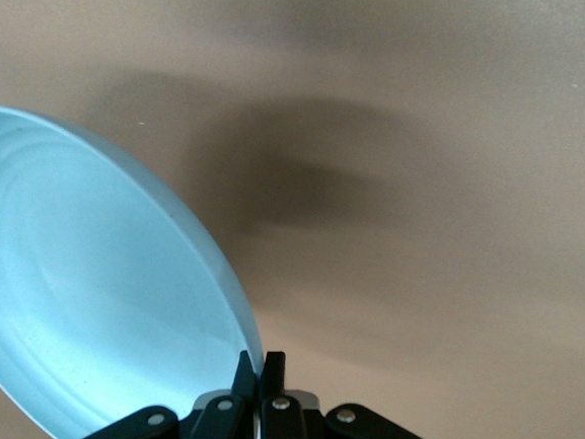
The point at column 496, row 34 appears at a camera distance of 18cm.
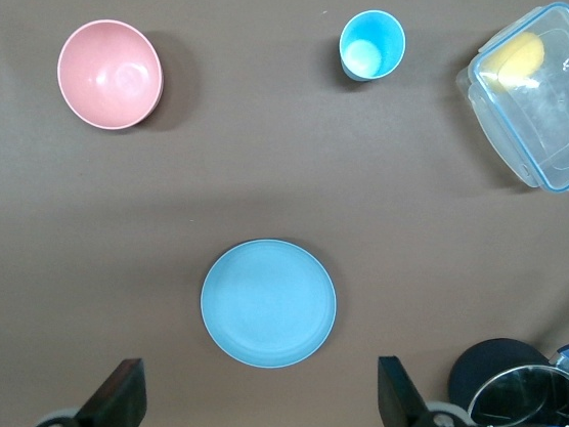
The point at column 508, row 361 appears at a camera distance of 54cm.
